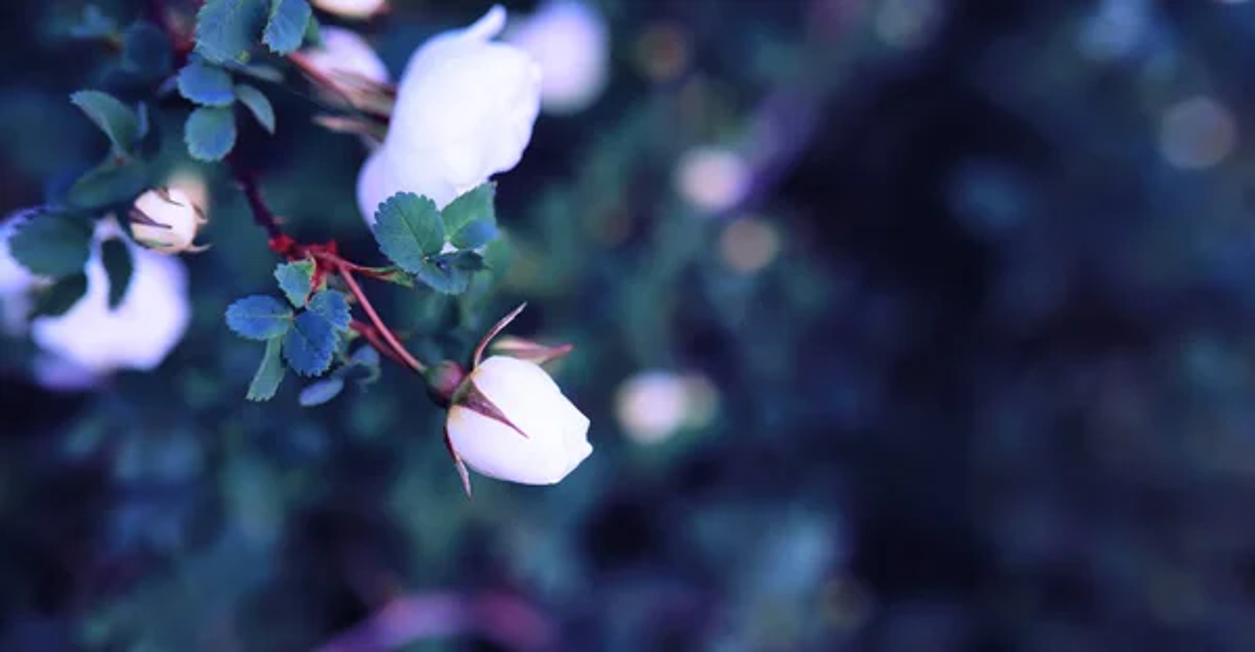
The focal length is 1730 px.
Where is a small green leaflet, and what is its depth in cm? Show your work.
Location: (408, 230)
Edges: (398, 193), (419, 270)
Span in pixels = √((419 − 398)² + (270 − 193)²) = 80 px
Actual span ≈ 1.1 cm
Distance = focal length × actual span / span in pixels = 1730 × 1.1 / 80 = 23.8 cm
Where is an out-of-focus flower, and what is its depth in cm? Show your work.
Location: (118, 324)
Edges: (40, 379), (183, 268)
Span in pixels = √((183 − 40)² + (379 − 268)²) = 181 px
Actual span ≈ 3.4 cm
Distance = focal length × actual span / span in pixels = 1730 × 3.4 / 181 = 32.5 cm
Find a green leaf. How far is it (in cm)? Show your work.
Location: (53, 243)
Edges: (9, 245), (90, 241)
Span in pixels = √((90 − 9)² + (245 − 241)²) = 81 px
Actual span ≈ 1.3 cm
Distance = focal length × actual span / span in pixels = 1730 × 1.3 / 81 = 27.8 cm
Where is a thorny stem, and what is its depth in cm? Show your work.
Location: (329, 264)
Edges: (229, 157), (421, 373)
Span in pixels = √((421 − 229)² + (373 − 157)²) = 289 px
Actual span ≈ 4.3 cm
Distance = focal length × actual span / span in pixels = 1730 × 4.3 / 289 = 25.7 cm
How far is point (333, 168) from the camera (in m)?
0.41
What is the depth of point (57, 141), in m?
0.40
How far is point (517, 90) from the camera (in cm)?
25.8
